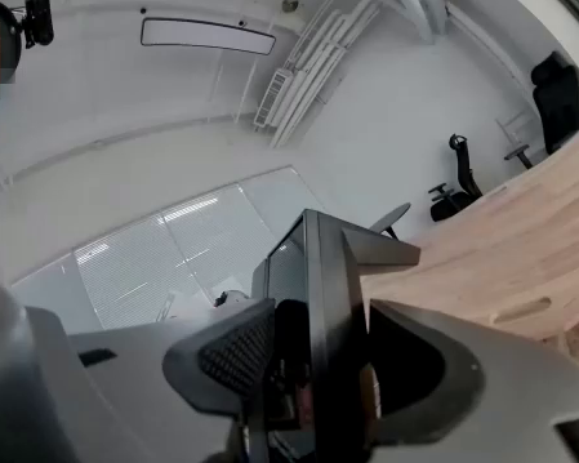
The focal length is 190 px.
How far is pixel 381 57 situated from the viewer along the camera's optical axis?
1762 millimetres

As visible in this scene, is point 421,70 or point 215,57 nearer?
point 421,70

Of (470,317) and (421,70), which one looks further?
(421,70)

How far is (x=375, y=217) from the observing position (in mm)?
2834

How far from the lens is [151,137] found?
2.347 meters

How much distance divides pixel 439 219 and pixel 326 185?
1.905 metres

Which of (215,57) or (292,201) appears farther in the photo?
(292,201)

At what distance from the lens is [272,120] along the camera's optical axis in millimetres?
2708

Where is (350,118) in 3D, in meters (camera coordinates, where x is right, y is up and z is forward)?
(0.859, 1.657, 2.463)

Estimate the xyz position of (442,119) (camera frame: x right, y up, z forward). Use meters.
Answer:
(1.782, 1.292, 1.629)

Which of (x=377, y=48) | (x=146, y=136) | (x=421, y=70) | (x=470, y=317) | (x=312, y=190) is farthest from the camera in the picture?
(x=312, y=190)

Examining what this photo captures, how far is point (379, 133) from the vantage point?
7.421 ft

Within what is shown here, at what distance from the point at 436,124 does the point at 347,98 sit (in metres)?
1.318

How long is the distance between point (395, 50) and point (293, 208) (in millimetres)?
2645

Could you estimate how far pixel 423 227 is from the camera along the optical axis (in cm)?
235.5

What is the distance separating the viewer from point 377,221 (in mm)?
2847

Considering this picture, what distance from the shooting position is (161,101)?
1.978 metres

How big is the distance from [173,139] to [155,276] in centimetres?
188.6

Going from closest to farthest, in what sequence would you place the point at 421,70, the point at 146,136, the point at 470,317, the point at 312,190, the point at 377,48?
the point at 470,317, the point at 421,70, the point at 377,48, the point at 146,136, the point at 312,190

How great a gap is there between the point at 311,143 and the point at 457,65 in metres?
2.441

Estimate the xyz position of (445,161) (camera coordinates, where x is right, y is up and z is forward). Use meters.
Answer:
(1.885, 0.812, 1.820)

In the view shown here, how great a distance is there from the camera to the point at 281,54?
7.077 feet

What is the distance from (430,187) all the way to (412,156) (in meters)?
0.476
